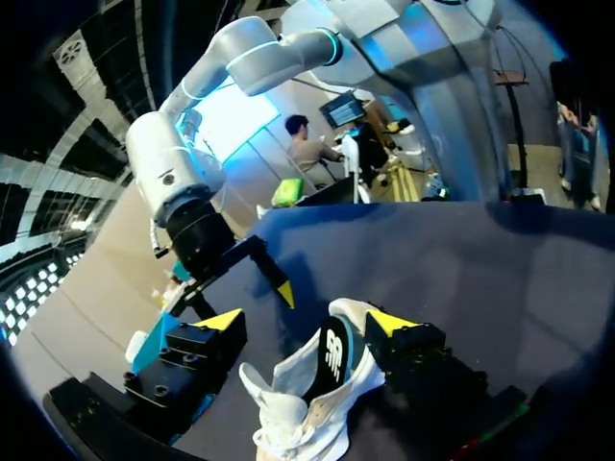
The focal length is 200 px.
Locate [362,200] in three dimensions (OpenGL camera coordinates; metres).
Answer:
(0.361, 0.223, -1.245)

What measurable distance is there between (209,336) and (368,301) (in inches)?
11.67

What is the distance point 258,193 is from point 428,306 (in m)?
2.133

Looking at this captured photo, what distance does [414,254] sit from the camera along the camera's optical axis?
1.044ft

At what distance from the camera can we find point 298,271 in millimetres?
506

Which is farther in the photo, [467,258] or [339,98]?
[339,98]

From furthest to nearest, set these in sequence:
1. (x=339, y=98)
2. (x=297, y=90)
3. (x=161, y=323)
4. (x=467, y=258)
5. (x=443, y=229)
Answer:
1. (x=297, y=90)
2. (x=339, y=98)
3. (x=161, y=323)
4. (x=443, y=229)
5. (x=467, y=258)

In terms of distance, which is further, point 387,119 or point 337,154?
point 387,119

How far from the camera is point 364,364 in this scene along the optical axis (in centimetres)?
16.4

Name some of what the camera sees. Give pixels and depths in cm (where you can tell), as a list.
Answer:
- dark table (500, 270)
- white sneaker (292, 407): 11.6 cm

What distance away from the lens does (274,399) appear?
4.68 inches

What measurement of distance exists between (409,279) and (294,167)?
75.16 inches

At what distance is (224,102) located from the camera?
1.426 metres

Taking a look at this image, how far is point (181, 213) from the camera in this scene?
212 mm

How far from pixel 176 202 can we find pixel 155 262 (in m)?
2.343

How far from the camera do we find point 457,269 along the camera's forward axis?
24.1 centimetres

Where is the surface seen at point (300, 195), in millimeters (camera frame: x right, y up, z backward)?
(-53, 382, -1924)

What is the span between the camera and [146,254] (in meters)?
1.822
